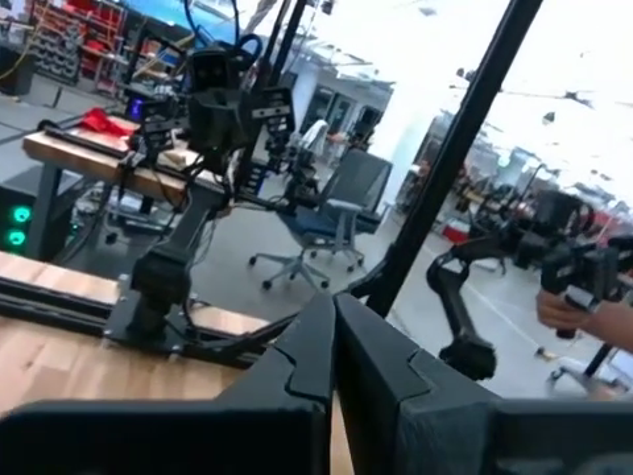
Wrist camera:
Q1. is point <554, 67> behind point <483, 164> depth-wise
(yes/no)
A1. No.

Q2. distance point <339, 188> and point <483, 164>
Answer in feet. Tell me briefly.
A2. Somewhere around 8.6 feet.

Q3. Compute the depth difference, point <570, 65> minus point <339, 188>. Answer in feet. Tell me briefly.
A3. 3.6 feet more distance.

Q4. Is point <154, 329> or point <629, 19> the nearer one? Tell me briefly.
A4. Point <154, 329> is in front.

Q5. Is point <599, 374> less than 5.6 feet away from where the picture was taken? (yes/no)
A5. No.

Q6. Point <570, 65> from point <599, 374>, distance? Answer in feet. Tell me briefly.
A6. Straight line: 9.4 feet.

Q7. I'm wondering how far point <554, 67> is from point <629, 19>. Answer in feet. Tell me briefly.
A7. They're about 2.2 feet apart.

